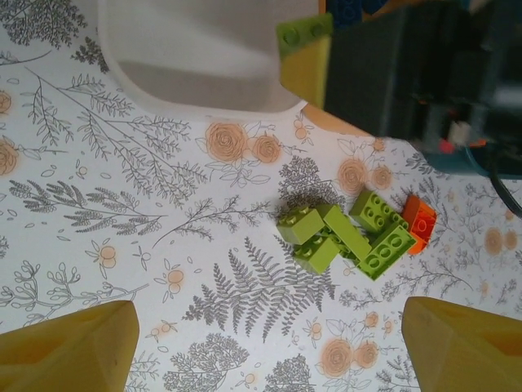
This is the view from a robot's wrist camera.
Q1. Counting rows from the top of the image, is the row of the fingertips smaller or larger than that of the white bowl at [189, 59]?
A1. larger

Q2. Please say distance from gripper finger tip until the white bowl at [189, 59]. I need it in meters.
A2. 0.254

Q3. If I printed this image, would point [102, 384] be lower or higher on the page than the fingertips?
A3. lower

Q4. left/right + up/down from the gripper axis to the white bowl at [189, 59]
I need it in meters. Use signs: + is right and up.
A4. [-0.069, 0.059]

